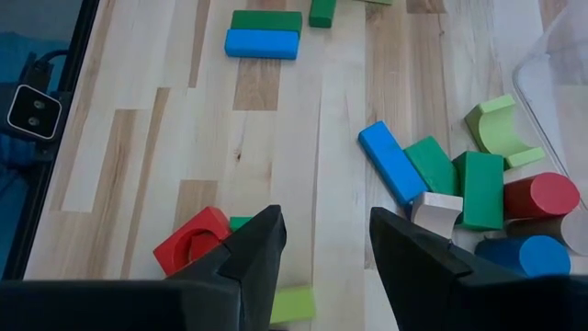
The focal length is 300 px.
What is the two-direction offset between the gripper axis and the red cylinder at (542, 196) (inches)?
6.1 inches to the right, 1.3 inches down
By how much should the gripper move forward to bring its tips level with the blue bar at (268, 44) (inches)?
9.2 inches
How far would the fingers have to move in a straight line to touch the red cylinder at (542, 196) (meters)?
0.179 meters
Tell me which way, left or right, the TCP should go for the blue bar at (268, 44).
Left
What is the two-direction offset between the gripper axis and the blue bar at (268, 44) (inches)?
1.7 inches to the left, 2.6 inches up
